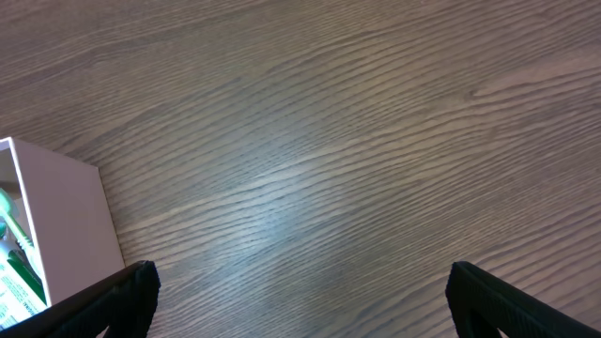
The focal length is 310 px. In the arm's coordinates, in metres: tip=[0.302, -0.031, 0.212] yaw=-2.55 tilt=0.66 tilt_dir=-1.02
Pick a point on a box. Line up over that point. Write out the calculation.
Box: at (65, 234)
Going straight down, the gripper lands at: (292, 251)
Offset right in the picture ≈ -0.182 m
Offset up in the picture ≈ 0.015 m
Picture right, in the arm's axes = (cos(yaw), sin(yaw)) = (cos(-2.55), sin(-2.55)) = (-0.830, -0.558)
Picture up, in the arm's axes = (-sin(yaw), cos(yaw)) = (0.558, -0.830)
Move = offset right * picture right + offset up * picture up = -0.182 * (-0.830, -0.558) + 0.015 * (0.558, -0.830) = (0.159, 0.089) m
New position = tip + move = (0.302, -0.031) + (0.159, 0.089) = (0.461, 0.058) m
Distance to move = sqrt(0.159^2 + 0.089^2) = 0.182 m
Lined up before the move (within 0.02 m)? 0.182 >= 0.02, so no
